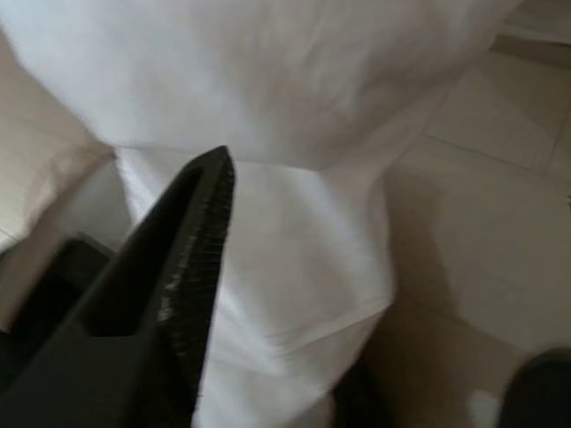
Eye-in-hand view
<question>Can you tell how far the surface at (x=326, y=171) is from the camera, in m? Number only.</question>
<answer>0.173</answer>
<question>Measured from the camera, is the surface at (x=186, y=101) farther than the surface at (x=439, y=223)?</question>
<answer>no</answer>
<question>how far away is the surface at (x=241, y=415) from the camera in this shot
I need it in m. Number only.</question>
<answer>0.201</answer>
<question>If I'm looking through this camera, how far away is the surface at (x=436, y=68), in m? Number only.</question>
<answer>0.167</answer>
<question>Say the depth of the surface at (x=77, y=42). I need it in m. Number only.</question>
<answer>0.153</answer>
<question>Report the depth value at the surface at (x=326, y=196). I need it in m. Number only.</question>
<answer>0.178</answer>
